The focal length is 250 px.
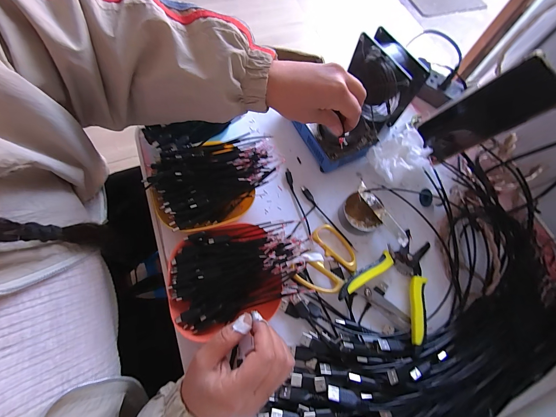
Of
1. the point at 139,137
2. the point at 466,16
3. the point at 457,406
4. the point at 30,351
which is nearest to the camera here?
the point at 30,351

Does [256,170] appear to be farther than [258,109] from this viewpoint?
Yes

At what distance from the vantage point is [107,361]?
25.9 centimetres

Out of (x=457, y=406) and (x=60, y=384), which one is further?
(x=457, y=406)

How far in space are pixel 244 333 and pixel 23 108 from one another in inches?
10.56

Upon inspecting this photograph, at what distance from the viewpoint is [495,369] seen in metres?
0.308

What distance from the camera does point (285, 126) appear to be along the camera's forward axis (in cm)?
45.1

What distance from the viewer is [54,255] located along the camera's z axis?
226 millimetres

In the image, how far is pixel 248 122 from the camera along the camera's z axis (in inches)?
17.89

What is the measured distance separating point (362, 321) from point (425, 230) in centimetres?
17.7

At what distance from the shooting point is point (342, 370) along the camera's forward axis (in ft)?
0.979

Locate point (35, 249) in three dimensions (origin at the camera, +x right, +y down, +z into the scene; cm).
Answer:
(-19.8, 3.3, 20.8)

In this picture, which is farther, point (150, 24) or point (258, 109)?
point (258, 109)

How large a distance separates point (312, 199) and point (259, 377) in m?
0.252

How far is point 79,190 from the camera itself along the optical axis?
11.02 inches

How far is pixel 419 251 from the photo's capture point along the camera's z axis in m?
0.379

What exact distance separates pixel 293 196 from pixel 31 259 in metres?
0.305

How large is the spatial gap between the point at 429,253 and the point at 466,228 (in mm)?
64

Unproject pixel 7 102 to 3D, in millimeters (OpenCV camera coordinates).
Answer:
(-205, -80, 193)

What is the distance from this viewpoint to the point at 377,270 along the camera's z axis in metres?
0.348

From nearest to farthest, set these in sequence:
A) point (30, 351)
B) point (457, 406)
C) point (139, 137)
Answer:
1. point (30, 351)
2. point (457, 406)
3. point (139, 137)

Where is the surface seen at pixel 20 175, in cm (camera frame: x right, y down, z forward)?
(-21.8, -2.8, 21.6)

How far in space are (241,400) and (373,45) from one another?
0.489 meters
